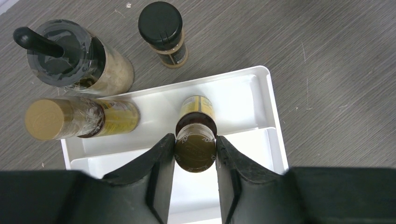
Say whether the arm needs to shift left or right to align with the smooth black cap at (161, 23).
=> left
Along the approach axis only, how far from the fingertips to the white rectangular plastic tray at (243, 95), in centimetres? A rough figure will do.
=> 12 centimetres
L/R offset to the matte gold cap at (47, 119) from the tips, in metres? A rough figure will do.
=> 0.10 metres to the left
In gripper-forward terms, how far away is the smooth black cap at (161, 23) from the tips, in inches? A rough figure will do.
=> 4 inches
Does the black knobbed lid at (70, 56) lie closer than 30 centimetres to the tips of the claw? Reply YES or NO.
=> YES
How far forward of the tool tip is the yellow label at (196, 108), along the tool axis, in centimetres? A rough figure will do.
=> 4 centimetres
